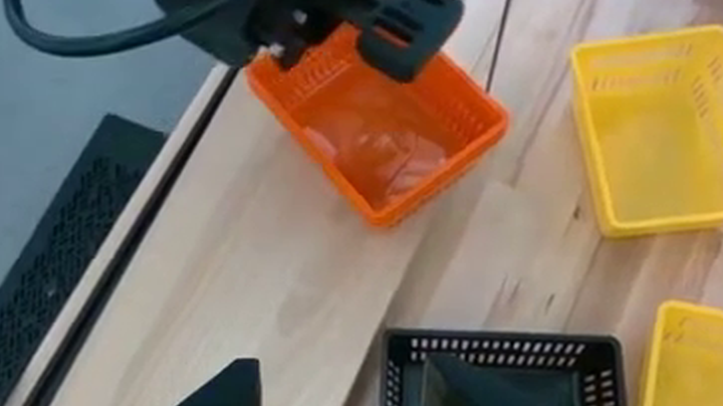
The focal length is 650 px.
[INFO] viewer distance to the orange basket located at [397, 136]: 510 millimetres
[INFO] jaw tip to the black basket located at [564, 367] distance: 406 millimetres
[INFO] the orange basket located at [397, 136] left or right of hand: right
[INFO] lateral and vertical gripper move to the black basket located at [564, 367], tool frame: right by 193 millimetres; down by 166 millimetres
